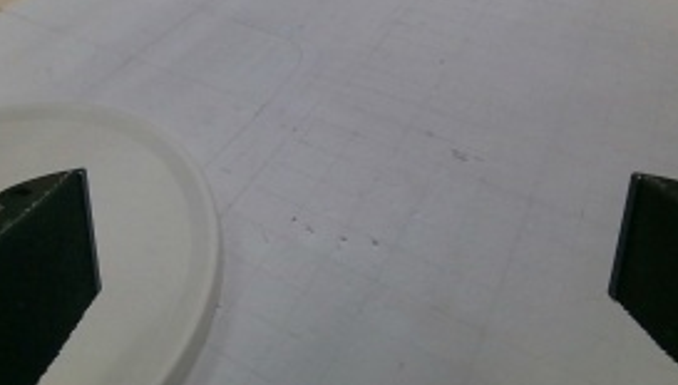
point (11,304) camera distance (mm): 71
point (468,125) vs point (130,324) nearer: point (130,324)
estimated 3D distance, point (130,324) to point (100,142) (mm): 110
point (406,120) z-depth (mm): 311
point (100,142) depth estimate (mm): 271
